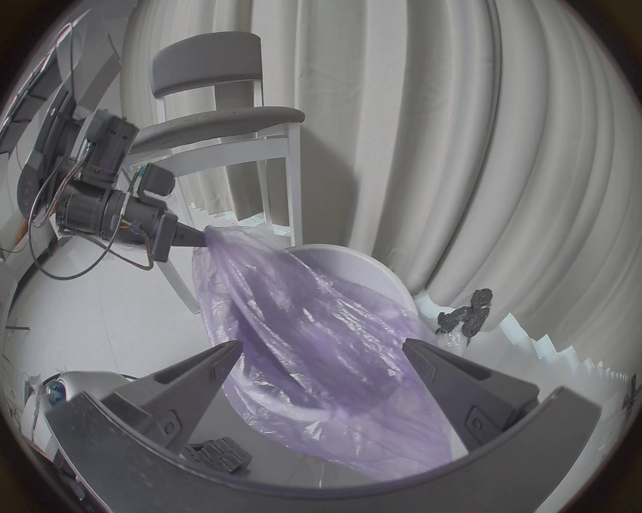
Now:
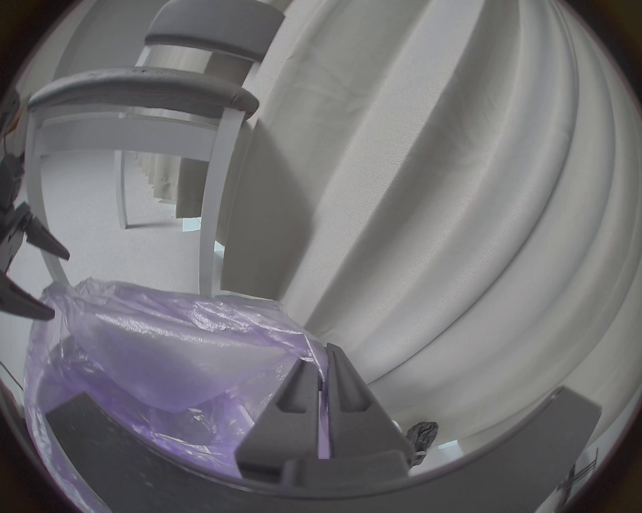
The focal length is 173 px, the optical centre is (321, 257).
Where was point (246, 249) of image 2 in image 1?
[314, 213]
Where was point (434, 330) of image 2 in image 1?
[455, 210]
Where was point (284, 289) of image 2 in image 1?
[349, 233]
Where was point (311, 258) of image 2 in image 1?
[363, 200]
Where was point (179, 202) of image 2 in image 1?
[236, 208]
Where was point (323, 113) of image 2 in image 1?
[337, 105]
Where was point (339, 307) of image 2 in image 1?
[393, 225]
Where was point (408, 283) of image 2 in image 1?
[431, 192]
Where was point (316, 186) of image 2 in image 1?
[349, 153]
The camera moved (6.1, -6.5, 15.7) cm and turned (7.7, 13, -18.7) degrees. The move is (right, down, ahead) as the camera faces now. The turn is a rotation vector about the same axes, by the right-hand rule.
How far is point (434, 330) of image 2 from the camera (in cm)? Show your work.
In image 1: (455, 210)
Lens distortion: too large to triangulate
Estimated depth ~ 18.5 cm
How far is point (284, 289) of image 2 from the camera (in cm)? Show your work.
In image 1: (349, 233)
Lens distortion: small
Without the rotation = (349, 233) rotated by (-7.7, -13, 18.7) degrees = (312, 260)
Shift in y = 260 - 289 = -29 px
Pixels from centre = 260 - 257 = 3 px
Depth = (focal length * move down - pixels from centre * move ahead) / shift = (173 * (-6.5) - 3 * 15.7) / (-29) = (-1124.5 - 47.1) / (-29) = -1171.6 / (-29) = 40.4 cm
